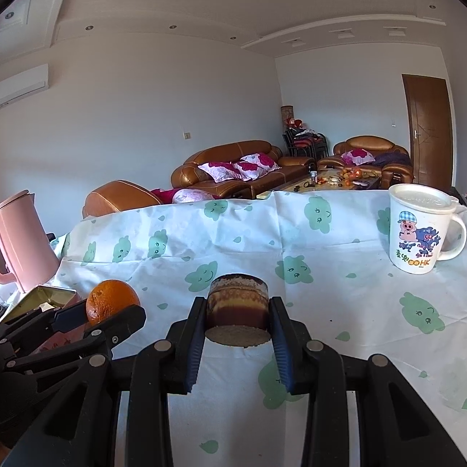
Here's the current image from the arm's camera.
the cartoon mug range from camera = 7.7 in
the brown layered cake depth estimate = 4.0 in
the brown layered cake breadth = 1.2 in
